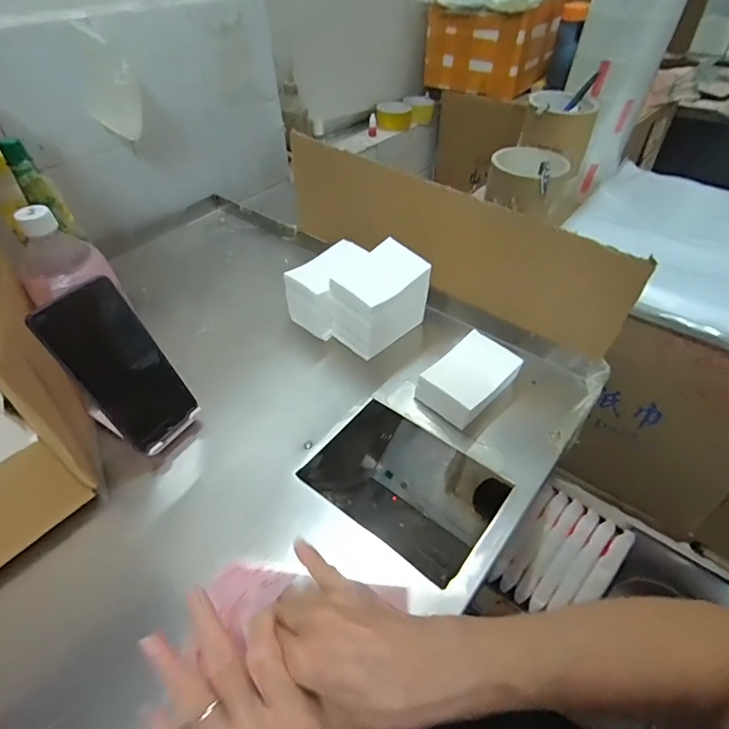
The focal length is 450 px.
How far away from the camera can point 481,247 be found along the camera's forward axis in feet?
1.70

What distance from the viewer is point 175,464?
1.549ft

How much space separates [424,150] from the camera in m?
1.28

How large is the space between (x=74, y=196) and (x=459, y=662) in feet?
2.41

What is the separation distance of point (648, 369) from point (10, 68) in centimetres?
87.9

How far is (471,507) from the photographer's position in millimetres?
557

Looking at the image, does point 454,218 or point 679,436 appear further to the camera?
point 679,436

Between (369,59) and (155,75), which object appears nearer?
(155,75)

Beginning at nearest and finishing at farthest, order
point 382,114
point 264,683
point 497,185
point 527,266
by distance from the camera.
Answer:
point 264,683 < point 527,266 < point 497,185 < point 382,114

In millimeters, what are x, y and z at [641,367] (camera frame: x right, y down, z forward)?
(369, 4, 597)

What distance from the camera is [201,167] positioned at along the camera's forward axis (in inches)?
30.43

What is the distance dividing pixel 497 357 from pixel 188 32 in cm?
66.5

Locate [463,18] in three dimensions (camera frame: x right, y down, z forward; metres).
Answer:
(0.229, -0.800, 1.033)

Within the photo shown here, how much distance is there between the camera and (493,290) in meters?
0.54

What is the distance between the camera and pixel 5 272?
0.40 m

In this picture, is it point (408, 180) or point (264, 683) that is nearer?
point (264, 683)

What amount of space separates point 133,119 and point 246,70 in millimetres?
252

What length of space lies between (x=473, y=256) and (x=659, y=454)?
1.361 feet

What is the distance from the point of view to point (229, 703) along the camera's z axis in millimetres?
264

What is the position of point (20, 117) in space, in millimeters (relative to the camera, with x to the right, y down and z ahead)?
(-433, -311, 564)

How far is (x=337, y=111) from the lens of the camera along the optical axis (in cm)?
146.4

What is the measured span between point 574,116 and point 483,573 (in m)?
0.56

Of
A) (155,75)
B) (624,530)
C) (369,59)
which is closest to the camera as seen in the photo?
(624,530)
